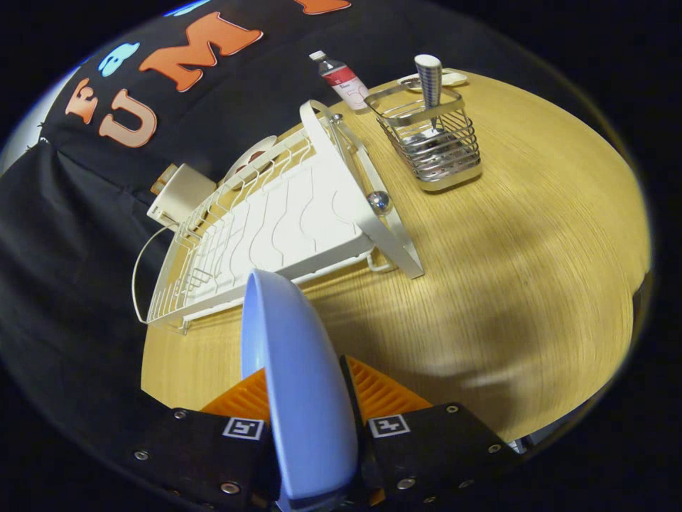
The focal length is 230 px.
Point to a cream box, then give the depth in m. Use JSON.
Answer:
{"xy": [180, 195], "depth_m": 0.486}

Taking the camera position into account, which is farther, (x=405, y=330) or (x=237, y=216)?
(x=237, y=216)

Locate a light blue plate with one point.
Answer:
[297, 370]

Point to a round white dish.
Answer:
(251, 160)

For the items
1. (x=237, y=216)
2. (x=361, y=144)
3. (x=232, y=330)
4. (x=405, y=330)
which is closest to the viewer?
(x=405, y=330)

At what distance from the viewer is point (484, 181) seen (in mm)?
183

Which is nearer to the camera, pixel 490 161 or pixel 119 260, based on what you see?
pixel 490 161

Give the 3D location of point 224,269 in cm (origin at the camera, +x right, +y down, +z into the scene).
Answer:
(-18.8, 2.3, 34.3)

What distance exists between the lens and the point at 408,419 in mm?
62

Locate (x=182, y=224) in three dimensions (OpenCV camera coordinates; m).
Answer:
(-0.318, -0.079, 0.392)

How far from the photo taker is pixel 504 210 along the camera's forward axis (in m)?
0.162

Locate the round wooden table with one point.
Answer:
(524, 270)

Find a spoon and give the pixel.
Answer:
(430, 85)

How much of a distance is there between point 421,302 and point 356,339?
0.209 ft

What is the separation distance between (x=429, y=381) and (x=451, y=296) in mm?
73

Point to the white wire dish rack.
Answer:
(275, 228)

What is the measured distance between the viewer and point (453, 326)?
14.7 centimetres

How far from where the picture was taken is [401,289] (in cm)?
18.4

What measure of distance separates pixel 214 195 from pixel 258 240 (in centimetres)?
13.5

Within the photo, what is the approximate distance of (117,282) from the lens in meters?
0.625

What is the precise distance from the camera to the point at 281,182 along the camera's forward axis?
0.378 meters

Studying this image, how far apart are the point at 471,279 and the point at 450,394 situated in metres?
0.097

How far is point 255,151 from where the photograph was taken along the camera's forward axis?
0.569 metres
